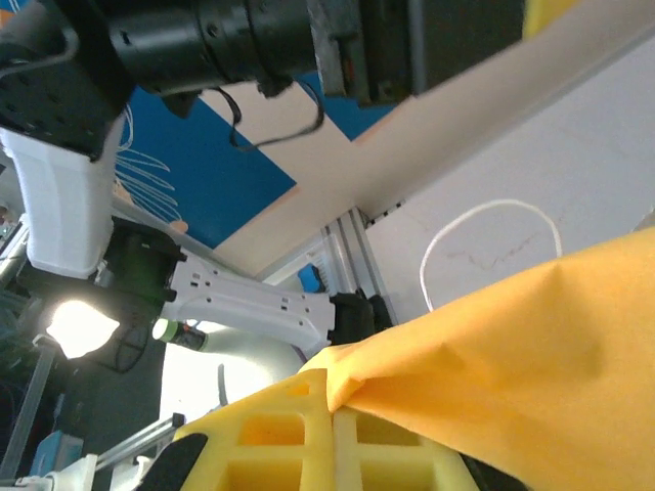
Operator: Give me the range from the camera to the spot at pixel (26, 385).
Robot: 109.7 inches
Operator: Compute the depth of the spot at pixel (412, 205) in camera coordinates.
Robot: 28.0 inches
Operator: Compared with the spot at pixel (38, 442), is the spot at pixel (446, 405) closer to the camera? Write 1 for yes and 0 for no.
Robot: 1
Operator: What depth would a depth sensor at the camera report for the spot at pixel (347, 418)?
Robot: 2.7 inches
Operator: closest to cam between the spot at pixel (52, 366) and the spot at pixel (52, 41)?
Robot: the spot at pixel (52, 41)
Operator: How far is the spot at pixel (26, 385) to the spot at pixel (52, 366)?
Robot: 9.4 inches
